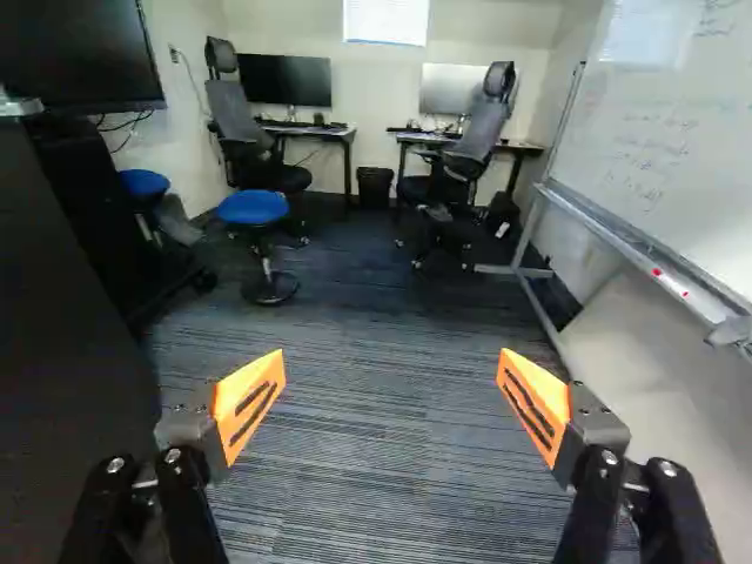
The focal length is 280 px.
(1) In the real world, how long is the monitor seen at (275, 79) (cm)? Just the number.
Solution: 80.9
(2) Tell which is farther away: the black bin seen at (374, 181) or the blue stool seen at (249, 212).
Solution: black bin
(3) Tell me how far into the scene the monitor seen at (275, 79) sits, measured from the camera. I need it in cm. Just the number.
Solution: 250.3
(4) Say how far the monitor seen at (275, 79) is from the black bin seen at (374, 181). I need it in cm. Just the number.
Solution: 123.3
